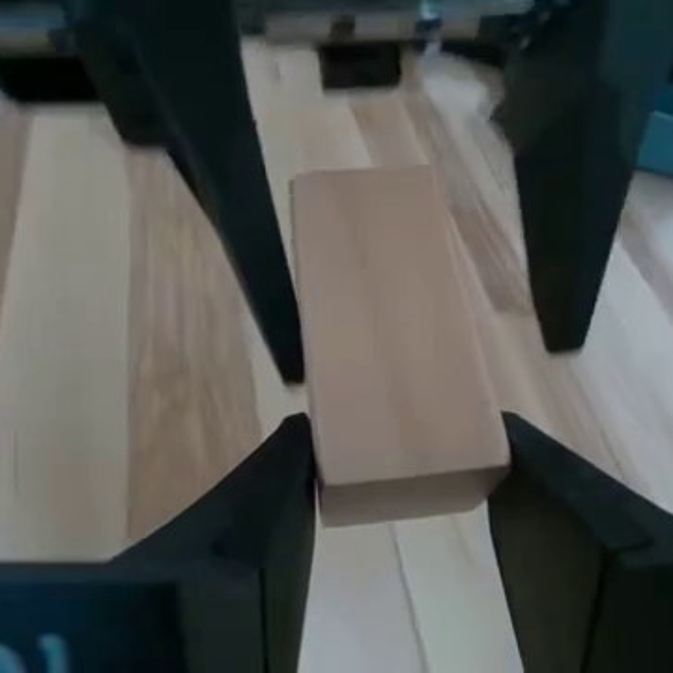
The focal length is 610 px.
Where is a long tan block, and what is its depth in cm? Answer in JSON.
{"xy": [391, 337], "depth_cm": 9.8}
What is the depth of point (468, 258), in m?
0.330
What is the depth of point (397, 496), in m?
0.093
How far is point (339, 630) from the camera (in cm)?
17.7
